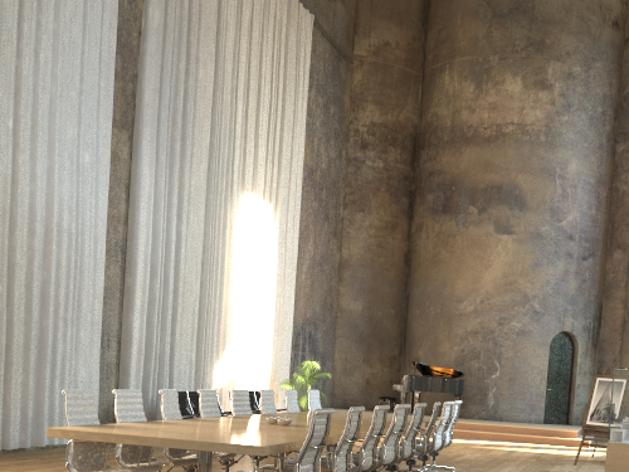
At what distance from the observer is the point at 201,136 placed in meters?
19.0

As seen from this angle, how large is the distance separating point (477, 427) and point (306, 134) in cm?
742

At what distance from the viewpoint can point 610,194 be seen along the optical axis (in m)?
27.9

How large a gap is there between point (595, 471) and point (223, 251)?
7.57 meters

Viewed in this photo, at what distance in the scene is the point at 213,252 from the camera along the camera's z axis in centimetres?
1956

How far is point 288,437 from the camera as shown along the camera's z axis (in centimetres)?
843

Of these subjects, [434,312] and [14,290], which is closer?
[14,290]

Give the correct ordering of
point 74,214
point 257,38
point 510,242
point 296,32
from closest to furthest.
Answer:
point 74,214 < point 257,38 < point 296,32 < point 510,242

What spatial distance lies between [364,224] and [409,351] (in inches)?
133

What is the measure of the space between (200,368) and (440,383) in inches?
313

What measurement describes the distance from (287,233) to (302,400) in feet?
11.4

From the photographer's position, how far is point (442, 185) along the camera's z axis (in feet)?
91.2

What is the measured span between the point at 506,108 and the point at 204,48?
1019 centimetres

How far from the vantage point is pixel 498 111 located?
2713cm

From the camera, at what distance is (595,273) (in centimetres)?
2730

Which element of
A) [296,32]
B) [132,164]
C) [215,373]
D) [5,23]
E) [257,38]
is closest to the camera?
[5,23]

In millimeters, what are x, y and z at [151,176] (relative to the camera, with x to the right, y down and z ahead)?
(-2405, -830, 17172)

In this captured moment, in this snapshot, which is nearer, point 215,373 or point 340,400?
point 215,373

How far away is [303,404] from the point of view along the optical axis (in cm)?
2235

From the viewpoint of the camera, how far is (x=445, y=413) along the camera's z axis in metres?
13.0

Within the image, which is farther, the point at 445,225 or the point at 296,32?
the point at 445,225

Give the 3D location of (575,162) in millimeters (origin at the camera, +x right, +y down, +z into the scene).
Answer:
(6271, -1740, 27024)

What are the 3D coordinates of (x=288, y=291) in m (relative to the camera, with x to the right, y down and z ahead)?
(-0.54, 1.17, 23.61)
